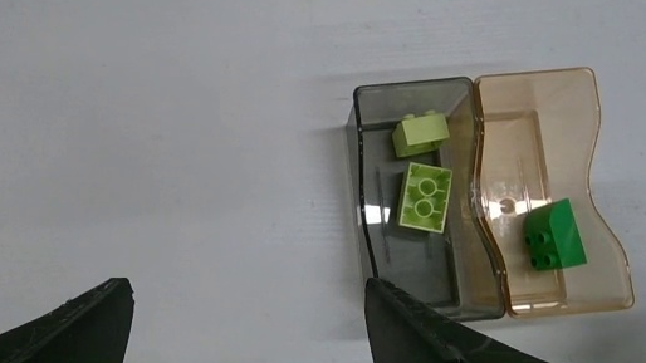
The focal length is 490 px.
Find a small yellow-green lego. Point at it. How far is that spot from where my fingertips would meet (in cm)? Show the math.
Where the fingertips would meet: pixel (244, 288), depth ≈ 14.9 cm
Small yellow-green lego: pixel (417, 133), depth ≈ 35.2 cm
Forward = object depth - fingertip depth = 35.2 - 14.9 = 20.3 cm
Right of the fingertips ≈ 11.6 cm
Down from the fingertips ≈ -8.8 cm
Straight-line distance = sqrt(forward^2 + right^2 + down^2) = sqrt(20.3^2 + 11.6^2 + (-8.8)^2) = 25.0 cm
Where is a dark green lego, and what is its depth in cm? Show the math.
Location: (554, 245)
Opposite edges: (542, 206), (561, 268)
Apparent size = sqrt((561 - 542)^2 + (268 - 206)^2) = 65 px
True size ≈ 4.5 cm
Distance from the camera = focal length * true size / apparent size = 490 * 4.5 / 65 = 33.9 cm
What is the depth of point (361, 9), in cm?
40.0
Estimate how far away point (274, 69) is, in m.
0.395
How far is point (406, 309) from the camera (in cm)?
11.3
